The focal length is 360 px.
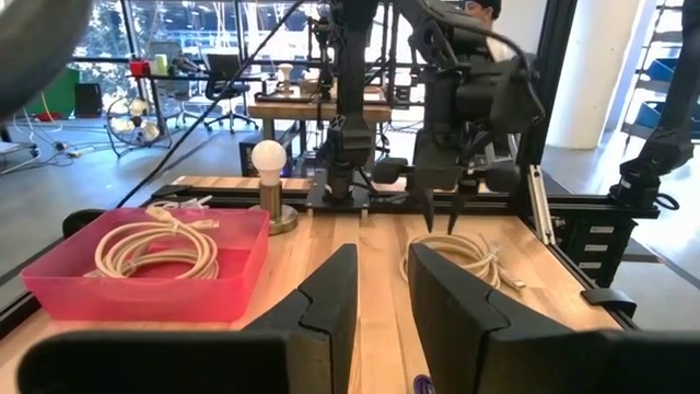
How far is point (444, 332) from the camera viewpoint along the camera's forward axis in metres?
0.077

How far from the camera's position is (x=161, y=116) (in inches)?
154.57

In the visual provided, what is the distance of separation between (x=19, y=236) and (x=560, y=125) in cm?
476.8

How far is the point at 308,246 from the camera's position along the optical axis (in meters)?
0.595

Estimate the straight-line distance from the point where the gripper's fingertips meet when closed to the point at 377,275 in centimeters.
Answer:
42.7

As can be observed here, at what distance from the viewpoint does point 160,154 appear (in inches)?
150.04

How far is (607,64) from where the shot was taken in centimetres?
350.2

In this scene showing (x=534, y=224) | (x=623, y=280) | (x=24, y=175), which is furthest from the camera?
(x=24, y=175)

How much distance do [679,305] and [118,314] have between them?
2.393m

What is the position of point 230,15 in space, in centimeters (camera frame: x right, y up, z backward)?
(-140.6, 212.5, -404.7)

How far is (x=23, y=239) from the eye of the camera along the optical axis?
223.3 centimetres

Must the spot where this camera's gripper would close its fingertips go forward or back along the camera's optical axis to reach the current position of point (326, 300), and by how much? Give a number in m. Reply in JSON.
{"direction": "back", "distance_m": 0.040}

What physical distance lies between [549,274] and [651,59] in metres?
4.386

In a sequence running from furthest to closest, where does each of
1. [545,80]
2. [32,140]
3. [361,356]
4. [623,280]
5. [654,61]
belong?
1. [32,140]
2. [654,61]
3. [623,280]
4. [545,80]
5. [361,356]

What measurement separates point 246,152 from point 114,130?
2.316 meters

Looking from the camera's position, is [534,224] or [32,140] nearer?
[534,224]

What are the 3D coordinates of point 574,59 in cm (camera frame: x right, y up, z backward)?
(224.1, 142.0, -353.3)

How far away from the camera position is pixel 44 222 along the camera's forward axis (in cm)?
243.2

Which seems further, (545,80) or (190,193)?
(190,193)

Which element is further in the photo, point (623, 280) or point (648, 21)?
point (648, 21)

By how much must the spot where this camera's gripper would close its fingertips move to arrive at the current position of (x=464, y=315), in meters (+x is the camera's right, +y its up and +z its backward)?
(0.011, -0.002, 0.043)

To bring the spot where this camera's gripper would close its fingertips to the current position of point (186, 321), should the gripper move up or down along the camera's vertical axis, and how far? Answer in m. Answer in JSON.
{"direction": "down", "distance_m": 0.128}

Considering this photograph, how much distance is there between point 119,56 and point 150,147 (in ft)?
4.094

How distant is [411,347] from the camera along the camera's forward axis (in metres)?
0.401

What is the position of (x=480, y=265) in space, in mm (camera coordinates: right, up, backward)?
(191, -96, -526)

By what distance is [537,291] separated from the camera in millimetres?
494

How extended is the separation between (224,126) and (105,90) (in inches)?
55.89
